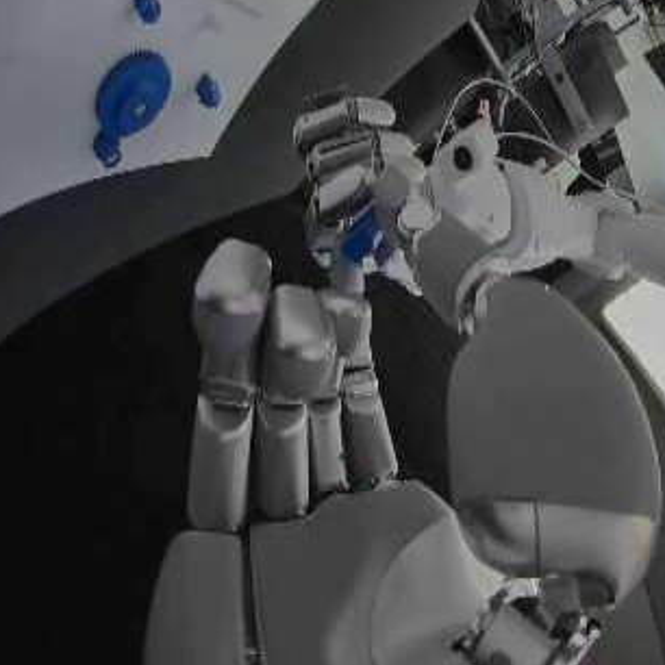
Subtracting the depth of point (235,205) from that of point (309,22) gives -13 inches.
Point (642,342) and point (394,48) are 92 inches apart.
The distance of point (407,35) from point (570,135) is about 39 inches.
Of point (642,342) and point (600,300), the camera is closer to point (642,342).
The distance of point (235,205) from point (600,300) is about 117 inches.
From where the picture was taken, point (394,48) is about 17 inches away.
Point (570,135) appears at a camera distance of 33 inches.
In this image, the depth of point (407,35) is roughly 16 inches.
